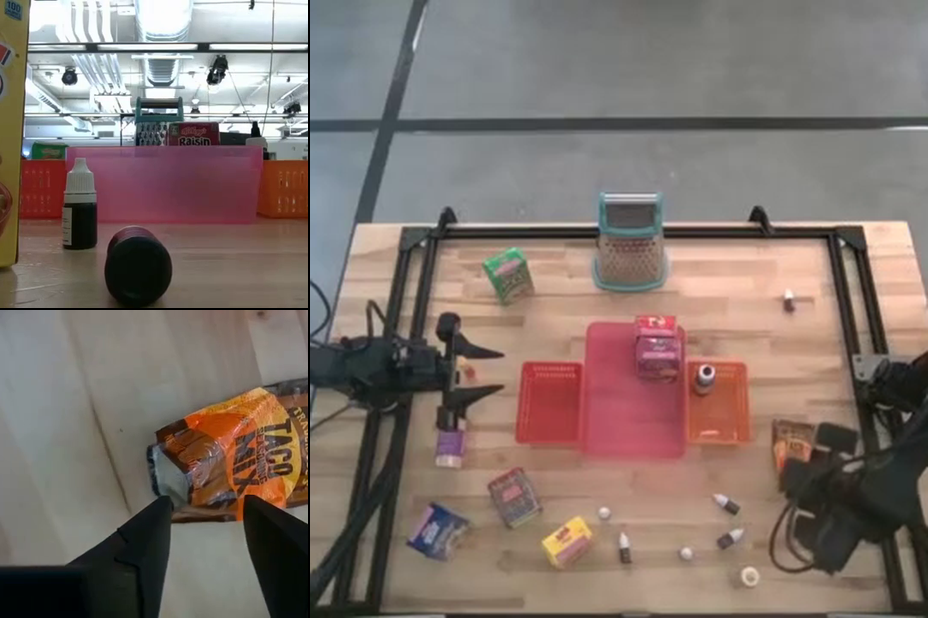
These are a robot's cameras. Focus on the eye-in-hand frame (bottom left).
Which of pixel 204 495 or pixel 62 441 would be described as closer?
pixel 204 495

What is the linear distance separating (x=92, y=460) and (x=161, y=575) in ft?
0.25

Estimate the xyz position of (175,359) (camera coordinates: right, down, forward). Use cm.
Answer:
(1.1, -5.4, 14.5)

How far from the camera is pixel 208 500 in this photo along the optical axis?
0.13m

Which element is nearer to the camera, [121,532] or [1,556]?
[121,532]

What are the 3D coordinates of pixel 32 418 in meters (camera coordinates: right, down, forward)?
(-0.057, -0.022, 0.141)

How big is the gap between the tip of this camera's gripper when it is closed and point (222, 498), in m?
0.03

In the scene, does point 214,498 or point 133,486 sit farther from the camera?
point 133,486

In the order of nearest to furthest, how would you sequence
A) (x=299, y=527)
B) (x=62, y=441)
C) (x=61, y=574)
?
(x=61, y=574), (x=299, y=527), (x=62, y=441)

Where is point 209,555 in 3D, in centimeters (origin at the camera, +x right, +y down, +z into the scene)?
(3.3, 5.5, 16.5)

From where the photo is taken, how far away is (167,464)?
13.1cm

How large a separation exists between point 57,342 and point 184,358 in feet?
0.20

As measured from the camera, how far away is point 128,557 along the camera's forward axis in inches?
2.46

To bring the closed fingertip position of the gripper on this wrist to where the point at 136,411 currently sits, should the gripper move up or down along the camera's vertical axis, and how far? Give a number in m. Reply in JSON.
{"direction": "up", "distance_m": 0.045}

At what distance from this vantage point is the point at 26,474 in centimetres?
14.4

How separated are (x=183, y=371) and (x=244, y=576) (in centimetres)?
13.0

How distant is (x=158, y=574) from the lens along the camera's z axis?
0.271 feet

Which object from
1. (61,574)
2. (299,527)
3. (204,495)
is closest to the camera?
(61,574)

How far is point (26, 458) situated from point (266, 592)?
0.12m

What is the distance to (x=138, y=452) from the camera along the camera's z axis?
15.0cm

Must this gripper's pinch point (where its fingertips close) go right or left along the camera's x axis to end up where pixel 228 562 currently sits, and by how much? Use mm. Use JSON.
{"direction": "right", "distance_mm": 23}

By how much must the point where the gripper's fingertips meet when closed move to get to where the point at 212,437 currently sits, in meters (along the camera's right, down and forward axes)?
(0.004, -0.030, 0.019)

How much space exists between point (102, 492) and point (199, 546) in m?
0.06

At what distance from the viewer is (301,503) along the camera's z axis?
0.553ft

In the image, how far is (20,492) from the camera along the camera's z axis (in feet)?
0.48

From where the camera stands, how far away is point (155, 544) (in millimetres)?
78

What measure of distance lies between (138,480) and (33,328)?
0.09 metres
